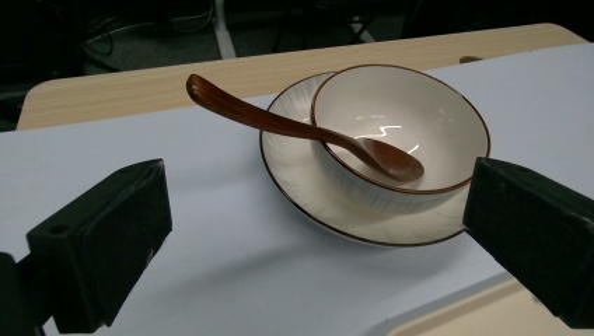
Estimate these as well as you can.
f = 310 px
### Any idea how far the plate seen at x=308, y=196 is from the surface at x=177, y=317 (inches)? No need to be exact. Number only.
5

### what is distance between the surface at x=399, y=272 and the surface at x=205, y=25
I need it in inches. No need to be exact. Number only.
69

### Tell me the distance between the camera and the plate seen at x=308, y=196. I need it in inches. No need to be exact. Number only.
9

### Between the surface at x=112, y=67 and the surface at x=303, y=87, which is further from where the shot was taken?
surface at x=112, y=67

